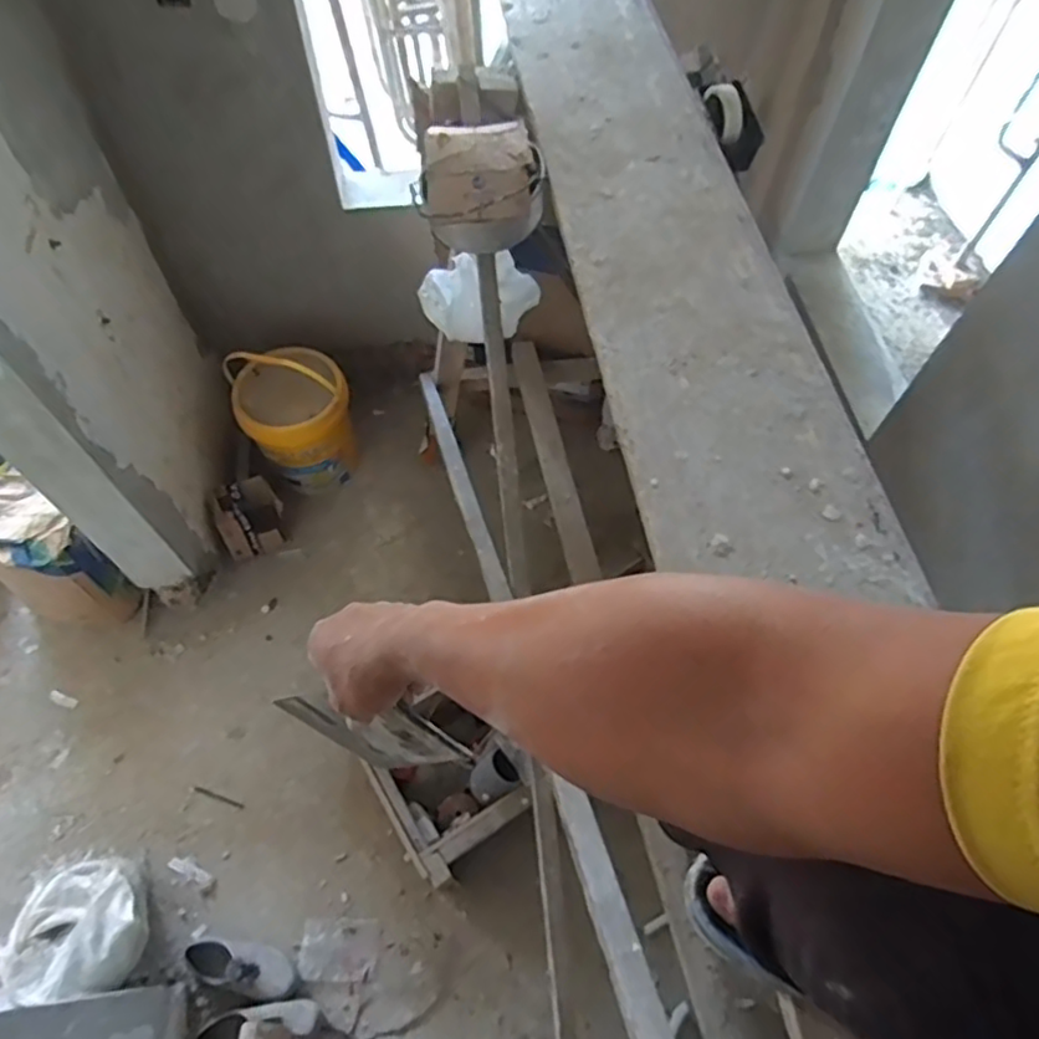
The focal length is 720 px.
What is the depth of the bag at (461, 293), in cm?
133.2
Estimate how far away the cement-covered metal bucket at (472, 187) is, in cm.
110.1
